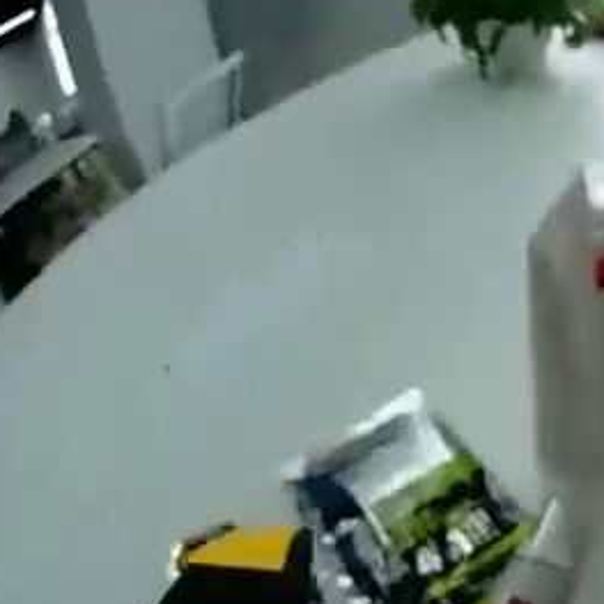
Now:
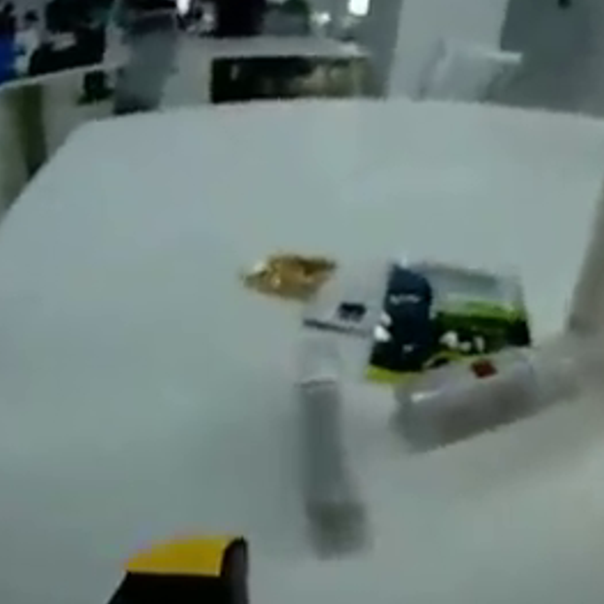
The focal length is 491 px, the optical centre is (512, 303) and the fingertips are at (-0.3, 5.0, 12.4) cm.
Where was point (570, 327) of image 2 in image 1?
[543, 463]
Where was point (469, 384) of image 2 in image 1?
out of view
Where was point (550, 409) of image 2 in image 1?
[589, 571]
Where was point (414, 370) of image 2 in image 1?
out of view
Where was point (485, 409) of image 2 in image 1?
out of view
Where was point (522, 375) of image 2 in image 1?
[553, 584]
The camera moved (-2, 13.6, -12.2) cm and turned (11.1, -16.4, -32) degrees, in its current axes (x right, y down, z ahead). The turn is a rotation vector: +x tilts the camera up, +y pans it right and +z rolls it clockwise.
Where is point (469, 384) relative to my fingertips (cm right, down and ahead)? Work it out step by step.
In image 1: out of view, so can't triangulate
Depth ~ 28.6 cm
Right of the camera = (x - centre x) * depth / focal length = (469 - 512) * 28.6 / 491 = -2.5 cm
Down from the camera = (y - centre y) * depth / focal length = (384 - 303) * 28.6 / 491 = 4.7 cm
From the fingertips = (right, down, depth) - fingertips = (-2.5, 4.7, 28.6) - (-0.3, 5.0, 12.4) = (-2.2, -0.3, 16.2) cm
Would closing now pinch that exact spot? no
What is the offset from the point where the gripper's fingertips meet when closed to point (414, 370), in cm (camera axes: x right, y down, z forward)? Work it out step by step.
In image 1: out of view, so can't triangulate
Depth ~ 32.4 cm
Right of the camera ~ -6.6 cm
Down from the camera ~ 4.5 cm
From the fingertips = (right, down, depth) - fingertips = (-6.6, 4.5, 32.4) - (-0.3, 5.0, 12.4) = (-6.3, -0.5, 20.0) cm
Would closing now pinch that exact spot? no
